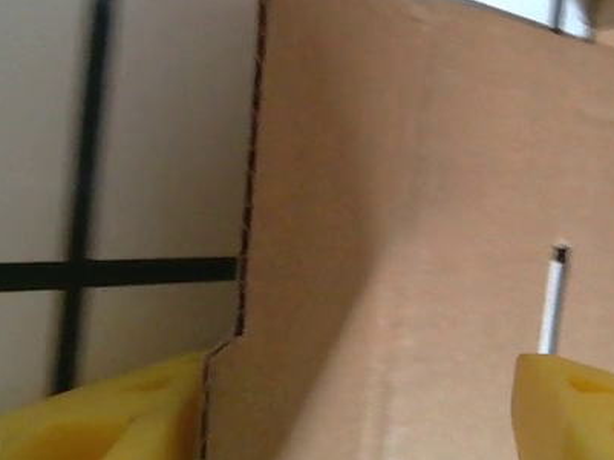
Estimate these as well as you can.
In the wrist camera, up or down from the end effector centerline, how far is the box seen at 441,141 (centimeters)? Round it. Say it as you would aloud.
Up: two centimetres.

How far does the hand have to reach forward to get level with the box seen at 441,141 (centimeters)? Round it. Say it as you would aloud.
Four centimetres.

